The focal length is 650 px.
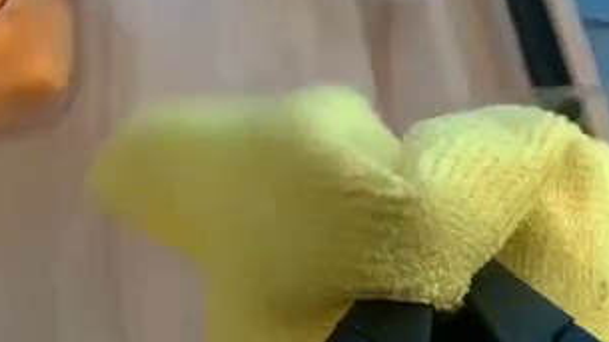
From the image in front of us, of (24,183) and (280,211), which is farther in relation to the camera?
(24,183)

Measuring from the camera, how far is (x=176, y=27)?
1.338ft

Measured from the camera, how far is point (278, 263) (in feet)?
0.339

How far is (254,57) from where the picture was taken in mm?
399

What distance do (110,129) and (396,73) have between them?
170 mm

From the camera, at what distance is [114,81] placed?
1.296ft

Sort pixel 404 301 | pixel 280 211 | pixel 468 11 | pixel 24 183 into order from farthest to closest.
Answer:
pixel 468 11 > pixel 24 183 > pixel 280 211 > pixel 404 301

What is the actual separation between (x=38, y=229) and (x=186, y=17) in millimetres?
151

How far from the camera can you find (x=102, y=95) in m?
0.392

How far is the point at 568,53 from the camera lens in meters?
0.379

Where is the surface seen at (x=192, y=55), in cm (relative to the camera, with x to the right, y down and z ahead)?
(-6.6, -7.0, 40.1)

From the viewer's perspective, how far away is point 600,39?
1411mm

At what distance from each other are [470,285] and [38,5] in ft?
1.077

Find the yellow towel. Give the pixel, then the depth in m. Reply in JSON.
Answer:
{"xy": [454, 257], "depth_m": 0.088}

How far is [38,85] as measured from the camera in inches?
14.25

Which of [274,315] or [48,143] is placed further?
[48,143]

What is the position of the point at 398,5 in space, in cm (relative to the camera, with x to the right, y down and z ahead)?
(6.1, -10.7, 41.1)

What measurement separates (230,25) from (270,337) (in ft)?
1.066
